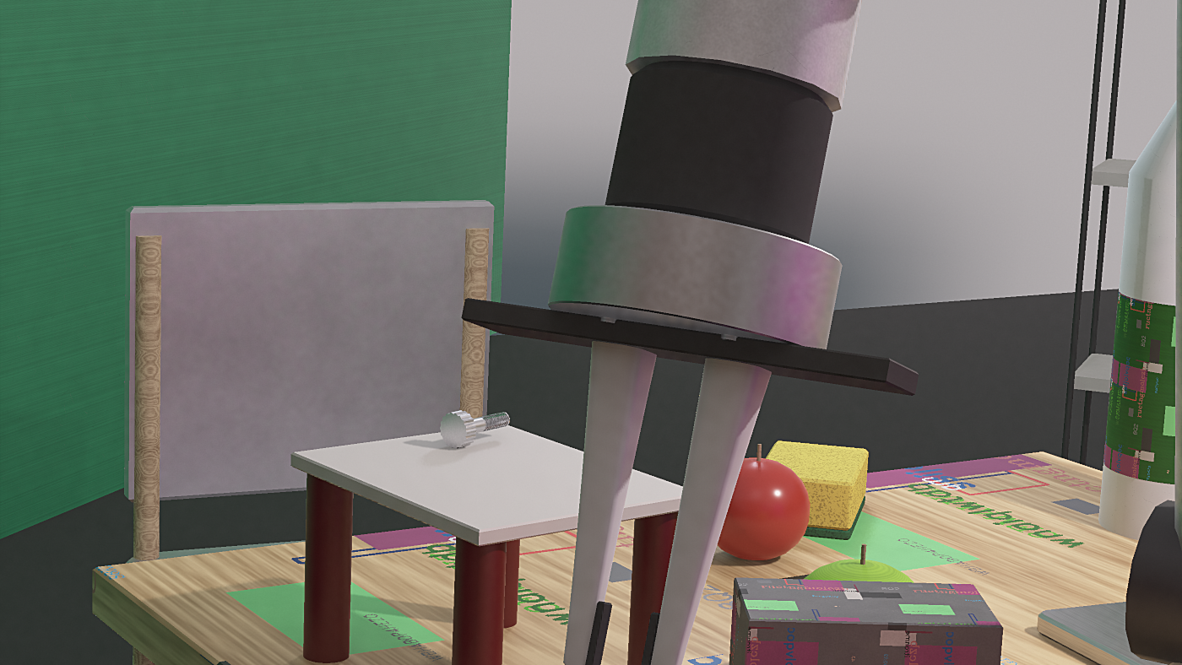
Input: I'd like the distance from the camera to the bolt located at column 467, row 427. [cm] A rough figure will do.
Output: 121
Input: How far away does the spot at pixel column 601, row 299 sit from the point where this was shot (cm)? A rough figure will do.
Output: 57
Input: Judging by depth only, is the spot at pixel column 667, row 564 nearer to the viewer than the spot at pixel column 430, row 429? Return a boolean.
Output: True
Input: Answer this for the image: the spot at pixel column 73, row 155 closer to the camera than the spot at pixel column 913, row 629? Return a boolean.
Output: False
Input: Check whether the distance from the camera to the spot at pixel column 463, row 554 exceeds 150cm. Return a boolean.
Output: False
Input: Depth reading at the spot at pixel column 303, row 311 (cm)? A rough figure will do.
Output: 259
